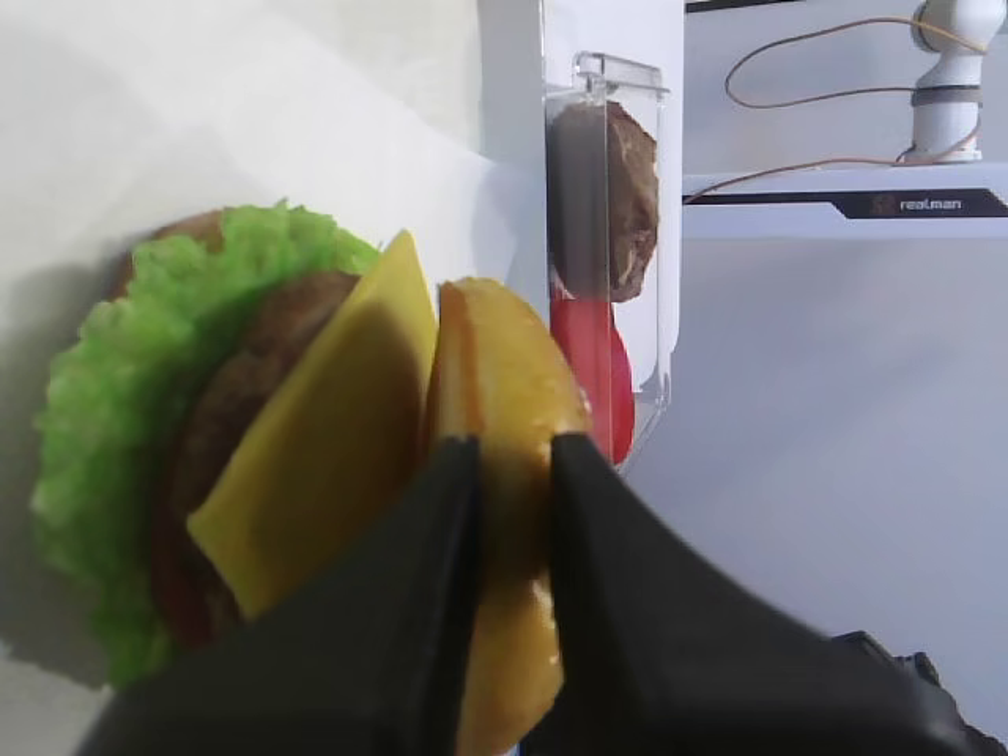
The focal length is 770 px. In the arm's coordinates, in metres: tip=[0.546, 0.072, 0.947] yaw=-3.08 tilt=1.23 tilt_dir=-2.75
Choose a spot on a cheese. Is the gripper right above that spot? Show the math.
Cheese: at (322, 457)
Where the gripper would land: (306, 498)
Error right in the picture: about 0.002 m
Error up in the picture: about 0.007 m
Picture right, in the arm's axes = (cos(yaw), sin(yaw)) = (cos(-3.08), sin(-3.08)) = (-0.998, -0.062)
Picture up, in the arm's axes = (-sin(yaw), cos(yaw)) = (0.062, -0.998)
Move = error right * picture right + error up * picture up = 0.002 * (-0.998, -0.062) + 0.007 * (0.062, -0.998) = (-0.002, -0.007) m
Goal = tip + move = (0.546, 0.072) + (-0.002, -0.007) = (0.544, 0.065) m
Length of the move = sqrt((-0.002)^2 + (-0.007)^2) = 0.007 m
Lined up (within 0.02 m)? 0.007 < 0.02, so yes
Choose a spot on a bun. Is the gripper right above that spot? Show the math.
Bun: at (504, 370)
Where the gripper would land: (306, 498)
Error right in the picture: about 0.005 m
Error up in the picture: about 0.023 m
Picture right, in the arm's axes = (cos(yaw), sin(yaw)) = (cos(-3.08), sin(-3.08)) = (-0.998, -0.062)
Picture up, in the arm's axes = (-sin(yaw), cos(yaw)) = (0.062, -0.998)
Move = error right * picture right + error up * picture up = 0.005 * (-0.998, -0.062) + 0.023 * (0.062, -0.998) = (-0.004, -0.023) m
Goal = tip + move = (0.546, 0.072) + (-0.004, -0.023) = (0.542, 0.049) m
Length of the move = sqrt((-0.004)^2 + (-0.023)^2) = 0.023 m
Lined up (within 0.02 m)? 0.023 >= 0.02, so no
